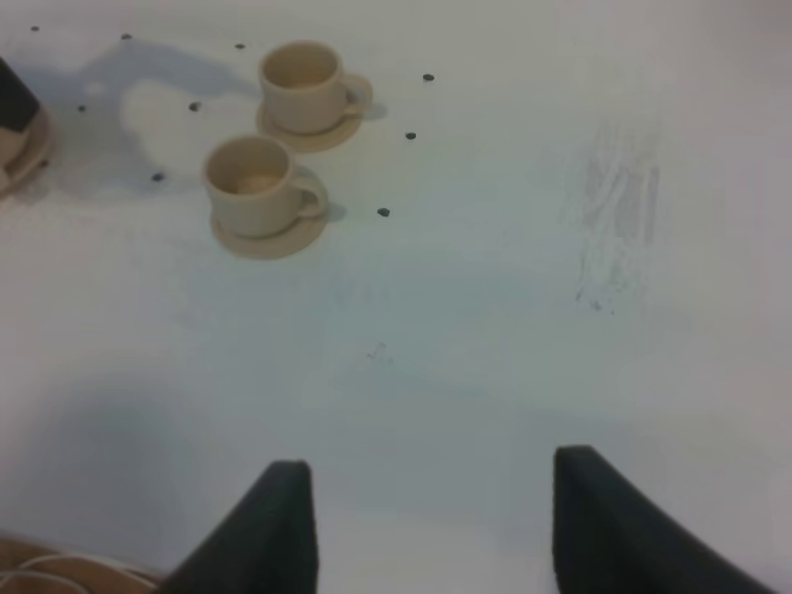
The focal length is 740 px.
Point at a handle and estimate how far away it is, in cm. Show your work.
Location: (355, 83)
Edges: (357, 76), (357, 114)
Span in the image = 114 - 76 = 38 px
Physical span ≈ 2.8 cm
Depth = focal length × physical span / span in the image = 740 × 2.8 / 38 = 54.5 cm
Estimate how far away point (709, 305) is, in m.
0.425
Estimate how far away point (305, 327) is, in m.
0.430
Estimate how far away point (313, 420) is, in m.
0.395
